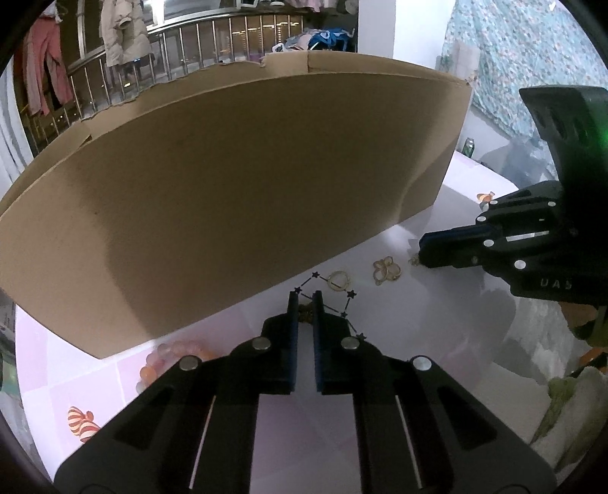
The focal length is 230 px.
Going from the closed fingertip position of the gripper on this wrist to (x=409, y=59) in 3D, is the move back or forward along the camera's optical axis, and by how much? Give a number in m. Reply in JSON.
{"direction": "forward", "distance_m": 0.789}

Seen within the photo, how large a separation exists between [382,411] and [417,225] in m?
0.153

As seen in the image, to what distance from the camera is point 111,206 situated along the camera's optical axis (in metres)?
0.053

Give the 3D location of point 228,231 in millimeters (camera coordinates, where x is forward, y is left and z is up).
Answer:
(88, 30, 4)

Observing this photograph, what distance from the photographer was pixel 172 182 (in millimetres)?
61

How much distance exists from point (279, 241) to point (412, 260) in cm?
9.4

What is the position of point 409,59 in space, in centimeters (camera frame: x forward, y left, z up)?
(91.5, -58.6, 103.2)

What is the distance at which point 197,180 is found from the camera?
6.6 cm

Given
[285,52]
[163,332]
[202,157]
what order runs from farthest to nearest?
[285,52] → [163,332] → [202,157]

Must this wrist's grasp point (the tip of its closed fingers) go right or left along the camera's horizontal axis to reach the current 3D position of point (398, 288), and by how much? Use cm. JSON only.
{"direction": "right", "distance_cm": 5.8}

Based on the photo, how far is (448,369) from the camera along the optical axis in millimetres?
98

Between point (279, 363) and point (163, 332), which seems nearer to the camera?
point (279, 363)

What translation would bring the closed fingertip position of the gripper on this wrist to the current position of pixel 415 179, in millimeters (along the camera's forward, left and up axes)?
(7, -73, 76)

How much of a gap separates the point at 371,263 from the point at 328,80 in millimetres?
114

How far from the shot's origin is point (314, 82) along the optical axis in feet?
0.199

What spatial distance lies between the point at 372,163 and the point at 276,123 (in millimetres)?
57

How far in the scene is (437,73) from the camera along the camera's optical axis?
0.382 feet

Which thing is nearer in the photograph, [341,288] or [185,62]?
[341,288]

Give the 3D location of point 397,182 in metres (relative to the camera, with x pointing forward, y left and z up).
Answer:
(0.128, -0.055, 0.036)

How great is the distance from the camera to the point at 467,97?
4.07 inches

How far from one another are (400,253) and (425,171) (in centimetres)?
6.0

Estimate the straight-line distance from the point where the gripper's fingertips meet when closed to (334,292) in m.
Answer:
0.019

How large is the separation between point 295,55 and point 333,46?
1448 millimetres

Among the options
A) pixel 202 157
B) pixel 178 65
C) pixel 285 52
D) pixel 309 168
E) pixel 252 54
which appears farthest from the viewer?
pixel 252 54

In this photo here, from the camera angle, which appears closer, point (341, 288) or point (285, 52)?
point (341, 288)

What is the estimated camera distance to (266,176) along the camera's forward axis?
0.262 ft

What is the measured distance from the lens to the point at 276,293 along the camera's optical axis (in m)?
0.135
